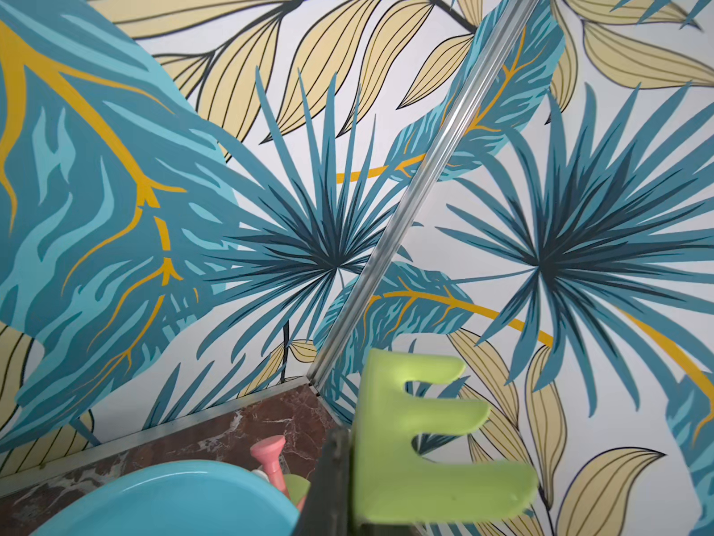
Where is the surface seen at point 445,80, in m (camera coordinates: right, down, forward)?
(0.151, -0.303, 0.519)

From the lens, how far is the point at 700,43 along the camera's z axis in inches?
15.76

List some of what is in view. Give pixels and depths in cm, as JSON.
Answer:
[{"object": "green rake", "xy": [405, 447], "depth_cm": 8.3}]

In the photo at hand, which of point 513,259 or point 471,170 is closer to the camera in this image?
point 513,259

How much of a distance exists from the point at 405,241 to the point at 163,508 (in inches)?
20.95

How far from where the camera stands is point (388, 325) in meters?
0.650

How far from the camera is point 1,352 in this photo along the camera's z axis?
0.267 metres

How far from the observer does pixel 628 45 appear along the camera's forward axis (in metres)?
0.443

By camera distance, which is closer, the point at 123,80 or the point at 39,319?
the point at 123,80

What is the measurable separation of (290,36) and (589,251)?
0.491m

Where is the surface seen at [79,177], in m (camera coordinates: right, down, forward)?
(-0.234, -0.071, 0.246)

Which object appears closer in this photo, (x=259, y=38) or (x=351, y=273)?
(x=259, y=38)

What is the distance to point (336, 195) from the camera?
482 mm

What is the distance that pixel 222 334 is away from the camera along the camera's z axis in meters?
0.459

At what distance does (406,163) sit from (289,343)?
0.403 m

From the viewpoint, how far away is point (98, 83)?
22.7 centimetres

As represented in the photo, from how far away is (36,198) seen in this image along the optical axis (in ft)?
0.767

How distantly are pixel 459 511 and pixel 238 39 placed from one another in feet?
1.166
